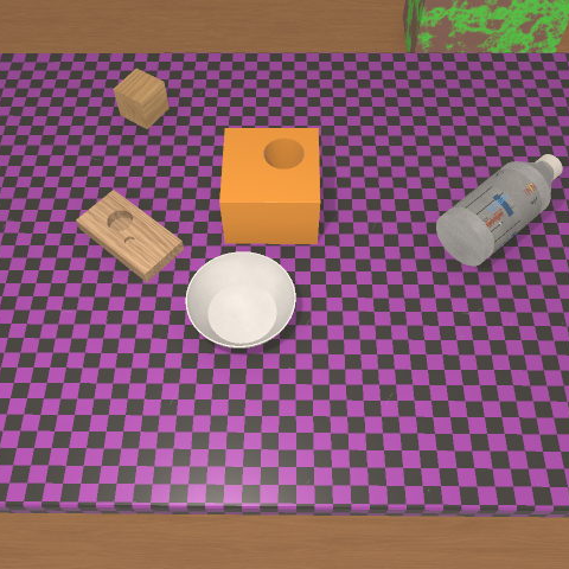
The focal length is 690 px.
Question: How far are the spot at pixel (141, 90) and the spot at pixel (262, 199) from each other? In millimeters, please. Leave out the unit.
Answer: 255

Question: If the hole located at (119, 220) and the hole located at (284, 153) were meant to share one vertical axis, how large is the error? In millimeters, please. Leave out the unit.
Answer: 196

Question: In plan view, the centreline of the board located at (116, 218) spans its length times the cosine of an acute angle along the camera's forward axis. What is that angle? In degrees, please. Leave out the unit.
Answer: 50

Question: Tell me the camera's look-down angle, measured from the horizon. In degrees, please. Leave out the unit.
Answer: 59

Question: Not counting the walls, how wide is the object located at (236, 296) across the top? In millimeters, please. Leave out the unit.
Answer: 112

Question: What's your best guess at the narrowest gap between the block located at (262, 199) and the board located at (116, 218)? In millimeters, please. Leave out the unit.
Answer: 48

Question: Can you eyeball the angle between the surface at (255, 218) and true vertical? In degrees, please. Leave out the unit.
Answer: 0

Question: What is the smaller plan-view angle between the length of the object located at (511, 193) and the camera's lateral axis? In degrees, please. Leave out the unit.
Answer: 41

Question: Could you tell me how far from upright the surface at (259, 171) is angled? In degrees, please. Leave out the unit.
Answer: 90

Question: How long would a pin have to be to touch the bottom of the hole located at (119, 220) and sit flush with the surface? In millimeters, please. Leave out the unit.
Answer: 14

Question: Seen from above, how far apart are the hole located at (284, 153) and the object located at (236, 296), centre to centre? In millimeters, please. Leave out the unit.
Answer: 168

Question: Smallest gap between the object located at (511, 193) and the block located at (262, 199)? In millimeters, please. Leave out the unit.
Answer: 133

